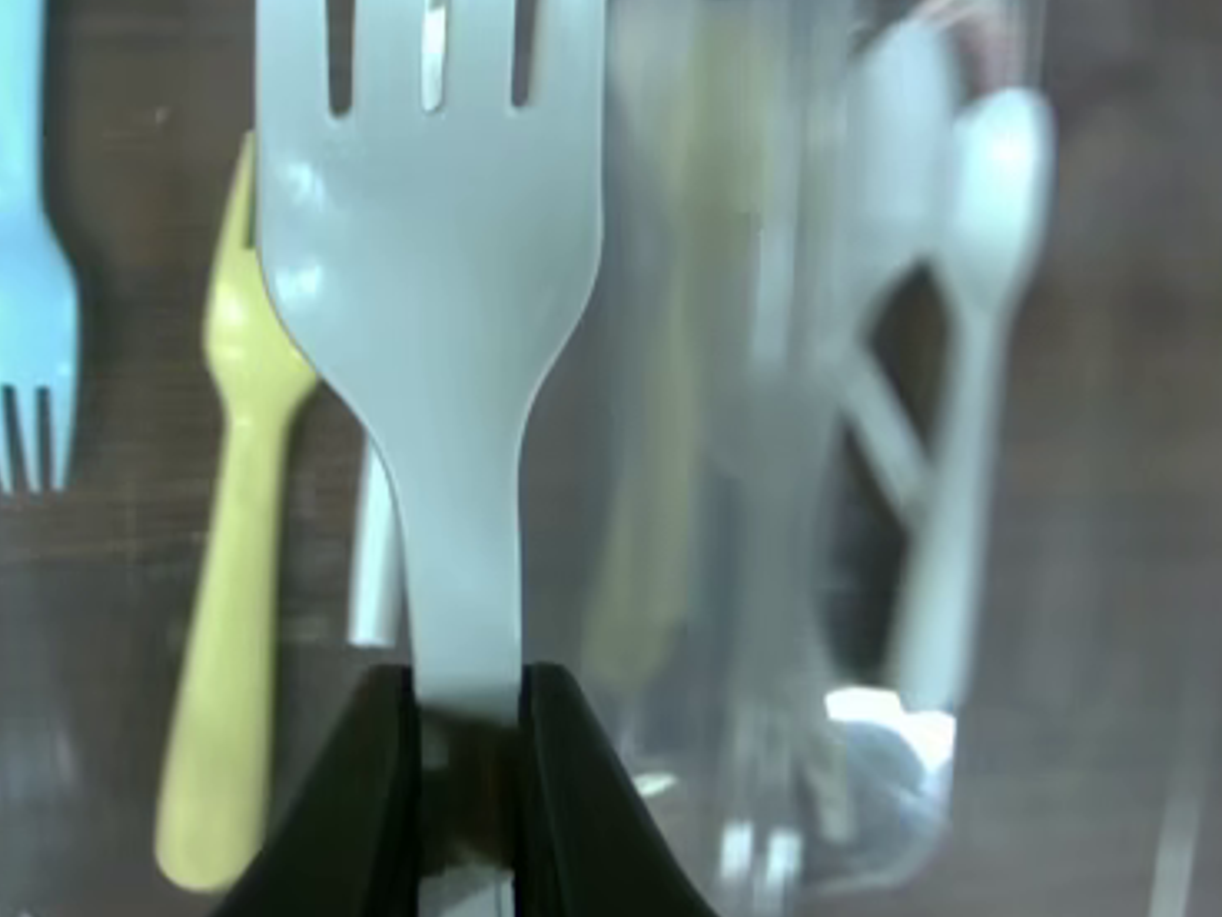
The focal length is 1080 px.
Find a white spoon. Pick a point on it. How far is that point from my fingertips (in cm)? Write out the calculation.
Where the fingertips would meet: pixel (467, 718), depth ≈ 9.5 cm
White spoon: pixel (987, 247), depth ≈ 26.7 cm
Forward = object depth − fingertip depth = 26.7 − 9.5 = 17.2 cm
Right of the fingertips ≈ 12.8 cm
Down from the fingertips ≈ -5.6 cm
Distance = √(forward² + right² + down²) = √(17.2² + 12.8² + (-5.6)²) = 22.2 cm
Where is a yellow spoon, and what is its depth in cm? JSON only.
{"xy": [214, 795], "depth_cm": 23.6}
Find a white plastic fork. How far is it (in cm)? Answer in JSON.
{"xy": [366, 294], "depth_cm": 8.5}
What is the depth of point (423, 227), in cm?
8.4
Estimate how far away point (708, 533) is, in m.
0.27
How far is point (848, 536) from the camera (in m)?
0.28
